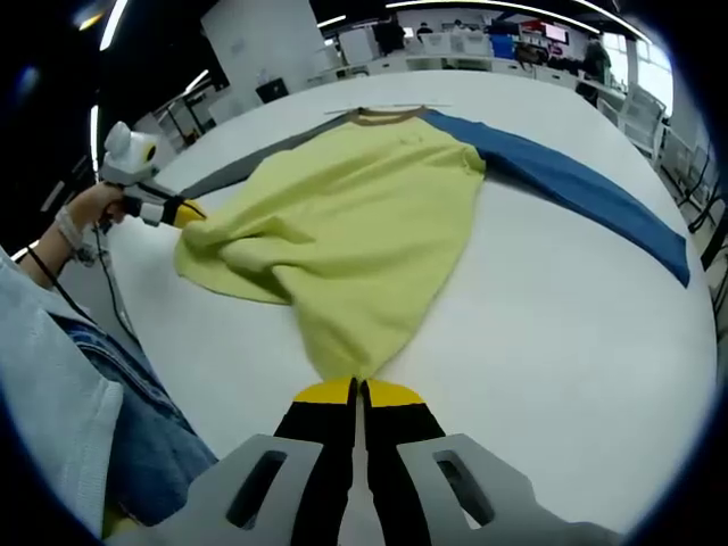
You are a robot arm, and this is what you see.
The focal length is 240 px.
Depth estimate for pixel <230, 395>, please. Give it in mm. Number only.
134
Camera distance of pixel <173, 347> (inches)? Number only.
6.8
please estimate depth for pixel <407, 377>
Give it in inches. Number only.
4.6
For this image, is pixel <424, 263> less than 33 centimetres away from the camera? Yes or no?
Yes
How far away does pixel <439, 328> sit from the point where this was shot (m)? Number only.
0.130
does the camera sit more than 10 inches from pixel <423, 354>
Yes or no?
No
